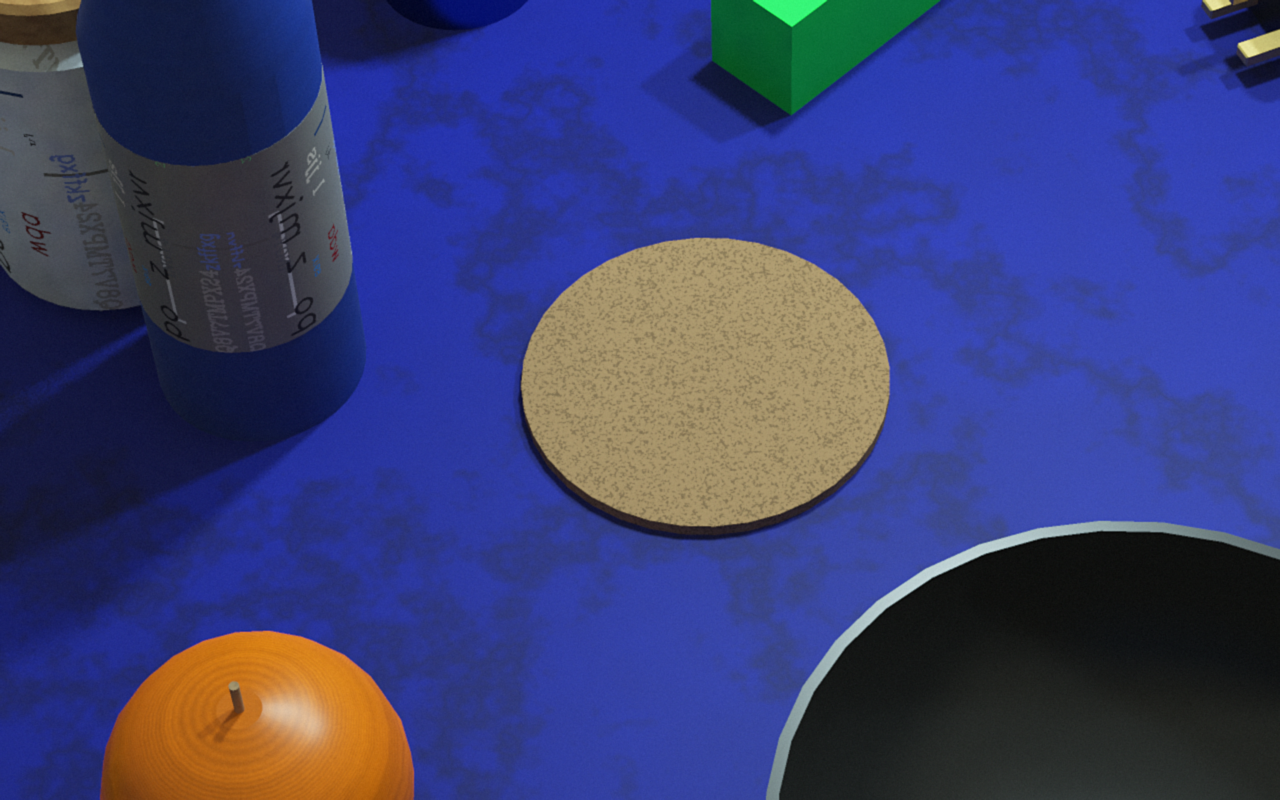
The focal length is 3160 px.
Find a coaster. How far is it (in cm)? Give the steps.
Pixel: (705, 386)
Opposite edges: (521, 386), (889, 386)
Size in pixels = 889 - 521 = 368 px
True size ≈ 10.4 cm
Distance from the camera = focal length * true size / size in pixels = 3160 * 10.4 / 368 = 89.3 cm
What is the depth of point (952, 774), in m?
0.802
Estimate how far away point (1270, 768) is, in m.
0.800
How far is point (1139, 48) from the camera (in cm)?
97.5
